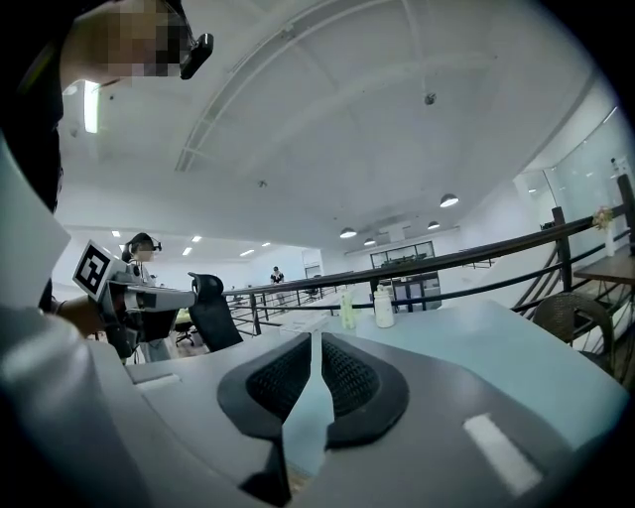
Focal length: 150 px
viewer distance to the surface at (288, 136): 234 centimetres
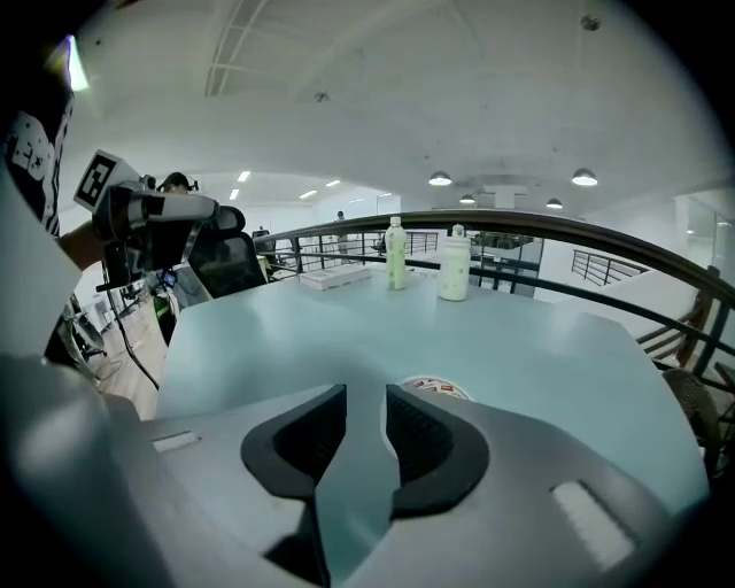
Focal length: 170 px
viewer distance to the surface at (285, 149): 248 centimetres
